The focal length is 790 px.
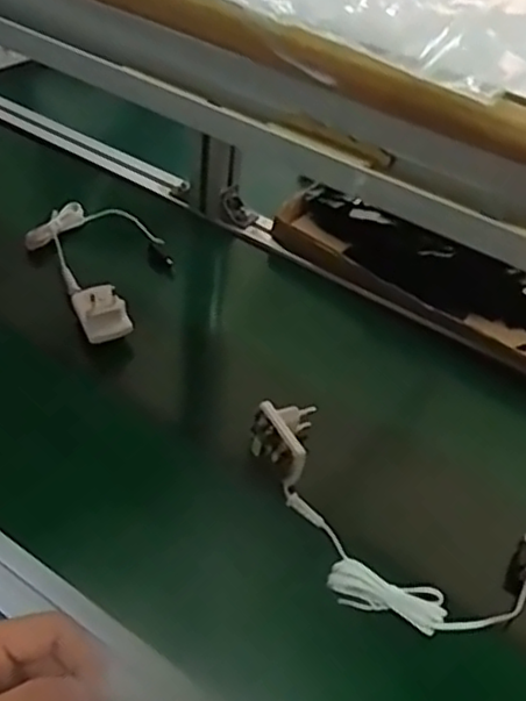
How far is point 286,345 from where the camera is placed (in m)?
0.96

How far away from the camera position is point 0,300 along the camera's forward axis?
43.19 inches

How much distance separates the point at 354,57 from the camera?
0.20 metres

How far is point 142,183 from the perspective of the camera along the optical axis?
2.983ft

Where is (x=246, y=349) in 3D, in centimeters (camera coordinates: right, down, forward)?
(-2.1, -0.2, 98.0)

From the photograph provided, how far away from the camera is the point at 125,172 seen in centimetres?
92.1

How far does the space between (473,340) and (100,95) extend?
0.69 m

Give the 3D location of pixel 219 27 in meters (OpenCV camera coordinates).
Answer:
(-0.012, -0.092, 0.222)

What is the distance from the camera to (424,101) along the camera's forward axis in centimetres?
19.4

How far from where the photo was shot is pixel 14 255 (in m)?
1.07

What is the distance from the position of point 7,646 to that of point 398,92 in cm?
31.1

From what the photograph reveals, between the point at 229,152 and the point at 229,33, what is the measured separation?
0.60 meters

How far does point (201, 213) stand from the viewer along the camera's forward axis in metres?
0.87

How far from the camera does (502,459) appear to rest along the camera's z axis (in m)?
1.08

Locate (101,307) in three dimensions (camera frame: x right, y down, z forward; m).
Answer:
(-0.138, -0.037, 0.670)

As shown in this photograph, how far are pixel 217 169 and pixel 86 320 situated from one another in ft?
0.79
